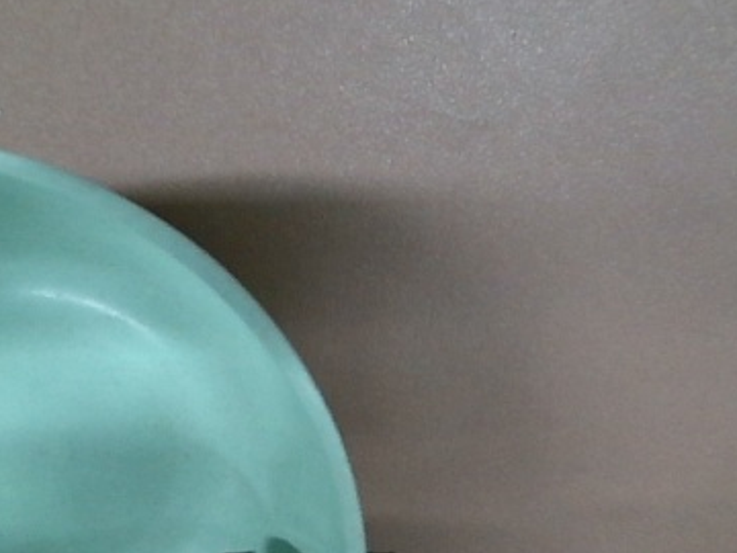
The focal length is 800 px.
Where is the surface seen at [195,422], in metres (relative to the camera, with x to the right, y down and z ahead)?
(-0.036, 0.031, 0.163)

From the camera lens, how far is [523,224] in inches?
6.23

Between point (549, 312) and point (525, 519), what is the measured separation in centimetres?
4.5

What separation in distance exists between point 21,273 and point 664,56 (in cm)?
13.0

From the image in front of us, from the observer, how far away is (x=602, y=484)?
167 millimetres

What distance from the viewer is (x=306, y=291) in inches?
6.30

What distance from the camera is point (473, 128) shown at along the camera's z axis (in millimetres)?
155

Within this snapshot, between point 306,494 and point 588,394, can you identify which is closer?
point 306,494

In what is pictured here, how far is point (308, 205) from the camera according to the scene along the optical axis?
0.514ft

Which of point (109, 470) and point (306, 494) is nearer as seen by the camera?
point (306, 494)

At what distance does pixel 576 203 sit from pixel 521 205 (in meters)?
0.01

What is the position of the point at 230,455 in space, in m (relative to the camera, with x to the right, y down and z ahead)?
(-0.029, 0.037, 0.163)

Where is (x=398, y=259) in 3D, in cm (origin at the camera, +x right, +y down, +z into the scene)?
(0.6, -0.3, 15.8)

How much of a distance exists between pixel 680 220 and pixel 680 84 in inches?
1.03

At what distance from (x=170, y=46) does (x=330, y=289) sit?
0.06 m

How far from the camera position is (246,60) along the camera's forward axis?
0.15 meters

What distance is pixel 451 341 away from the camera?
6.34 inches

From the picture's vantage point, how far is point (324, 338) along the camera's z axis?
0.16m

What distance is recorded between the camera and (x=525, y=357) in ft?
0.53
